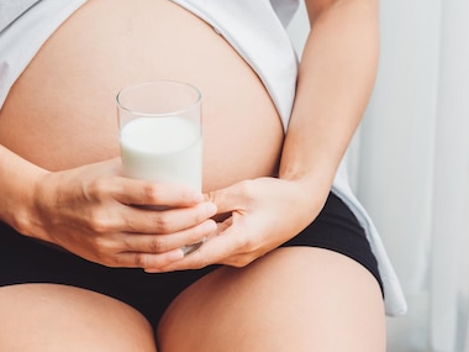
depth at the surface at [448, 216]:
174 cm
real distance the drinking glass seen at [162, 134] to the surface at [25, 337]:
21 cm
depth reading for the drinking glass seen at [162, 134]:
118 cm
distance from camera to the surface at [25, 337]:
122 cm
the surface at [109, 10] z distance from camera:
136 cm
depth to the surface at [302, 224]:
132 cm
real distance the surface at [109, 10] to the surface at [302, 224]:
27 cm
